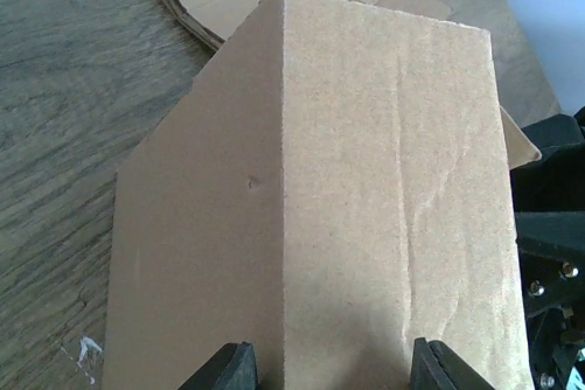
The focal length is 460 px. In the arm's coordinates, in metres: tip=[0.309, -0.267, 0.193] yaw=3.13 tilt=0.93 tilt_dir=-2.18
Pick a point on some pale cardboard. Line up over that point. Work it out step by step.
Pale cardboard: at (315, 213)
Going straight down, the gripper lands at: (334, 369)
Gap right in the image ~ -0.008 m
Gap up in the image ~ 0.031 m
Image right, in the arm's axes = (cos(yaw), sin(yaw)) = (cos(3.13), sin(3.13)) = (-1.000, 0.012)
Image up, in the arm's axes = (-sin(yaw), cos(yaw)) = (-0.012, -1.000)
Move = gap right * image right + gap up * image up = -0.008 * (-1.000, 0.012) + 0.031 * (-0.012, -1.000) = (0.008, -0.031) m
New position = tip + move = (0.309, -0.267) + (0.008, -0.031) = (0.317, -0.298) m
Length of the move = sqrt(0.008**2 + (-0.031)**2) = 0.032 m
Lined up already (within 0.02 m)? 0.032 >= 0.02, so no
